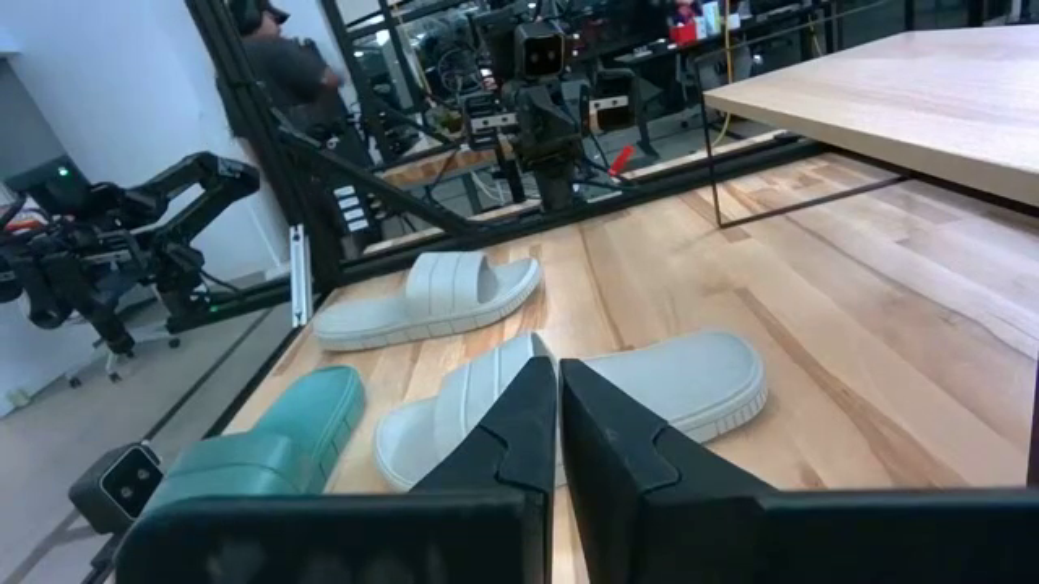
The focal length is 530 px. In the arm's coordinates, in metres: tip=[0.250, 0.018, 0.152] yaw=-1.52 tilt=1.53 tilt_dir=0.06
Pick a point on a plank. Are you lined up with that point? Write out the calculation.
Plank: at (921, 98)
Going straight down, the gripper lands: below the picture
Error right in the picture ≈ 0.218 m
Error up in the picture ≈ 0.220 m
Picture right, in the arm's axes = (cos(yaw), sin(yaw)) = (cos(-1.52), sin(-1.52)) = (0.051, -0.999)
Picture up, in the arm's axes = (-sin(yaw), cos(yaw)) = (0.999, 0.051)
Move = error right × picture right + error up × picture up = 0.218 × (0.051, -0.999) + 0.220 × (0.999, 0.051) = (0.231, -0.207) m
Goal = tip + move = (0.250, 0.018) + (0.231, -0.207) = (0.481, -0.189) m
Length of the move = √(0.231² + (-0.207)²) = 0.310 m
Lined up (within 0.02 m)? 0.310 ≥ 0.02, so no
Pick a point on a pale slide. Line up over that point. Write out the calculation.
Pale slide: at (460, 292)
Going straight down, the gripper lands: below the picture
Error right in the picture ≈ -0.108 m
Error up in the picture ≈ 0.388 m
Picture right, in the arm's axes = (cos(yaw), sin(yaw)) = (cos(-1.52), sin(-1.52)) = (0.051, -0.999)
Picture up, in the arm's axes = (-sin(yaw), cos(yaw)) = (0.999, 0.051)
Move = error right × picture right + error up × picture up = -0.108 × (0.051, -0.999) + 0.388 × (0.999, 0.051) = (0.382, 0.128) m
Goal = tip + move = (0.250, 0.018) + (0.382, 0.128) = (0.632, 0.146) m
Length of the move = √(0.382² + 0.128²) = 0.403 m
Lined up before the move (within 0.02 m)? 0.403 ≥ 0.02, so no
